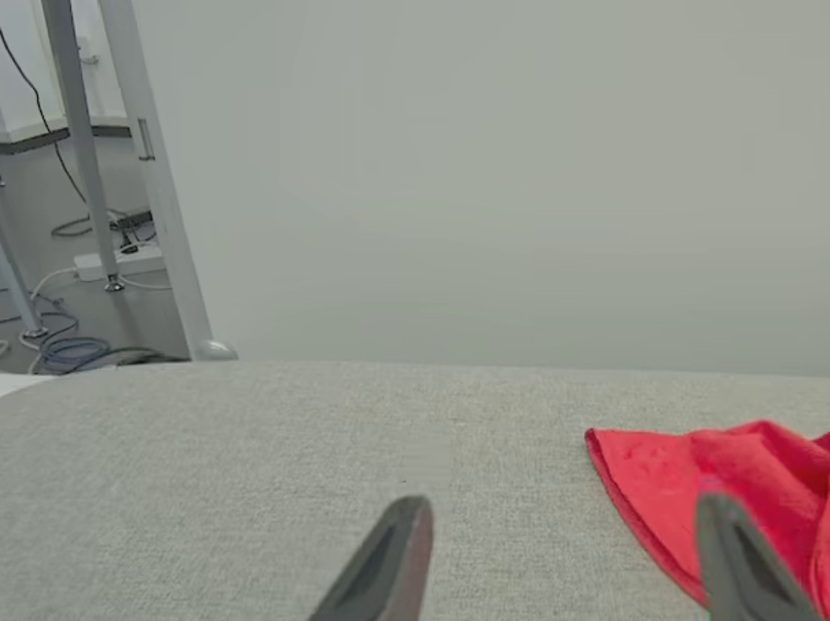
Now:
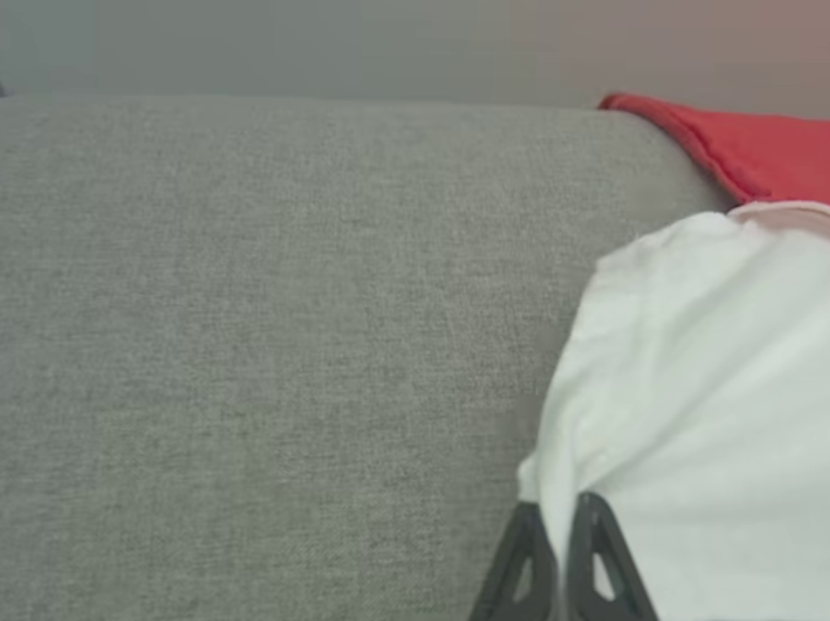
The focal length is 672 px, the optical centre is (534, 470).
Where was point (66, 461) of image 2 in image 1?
[280, 518]
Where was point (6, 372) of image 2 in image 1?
[254, 478]
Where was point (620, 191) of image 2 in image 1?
[623, 407]
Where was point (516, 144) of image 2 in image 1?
[560, 384]
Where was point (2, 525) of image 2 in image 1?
[242, 543]
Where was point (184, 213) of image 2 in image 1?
[359, 413]
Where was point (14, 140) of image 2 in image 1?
[269, 378]
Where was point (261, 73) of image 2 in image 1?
[411, 360]
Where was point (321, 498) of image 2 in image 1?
hidden
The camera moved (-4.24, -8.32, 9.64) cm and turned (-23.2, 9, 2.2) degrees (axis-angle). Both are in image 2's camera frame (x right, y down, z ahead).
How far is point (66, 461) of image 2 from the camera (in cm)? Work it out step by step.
In image 1: (280, 518)
Lens distortion: small
With the camera's turn undone = (280, 518) rotated by (23.2, -9, -2.2) degrees = (128, 243)
Parallax in y = 243 - 461 = -218 px
Pixels from centre = 243 - 470 = -227 px
Depth = (focal length × move down - pixels from centre × move ahead) / parallax = (672 × (-8.32) - (-227) × 9.64) / (-218) = (-5591.04 - (-2188.28)) / (-218) = -3402.76 / (-218) = 15.6 cm
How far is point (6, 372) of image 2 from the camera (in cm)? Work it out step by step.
In image 1: (254, 478)
Lens distortion: too large to triangulate
Estimated depth ≈ 16.9 cm
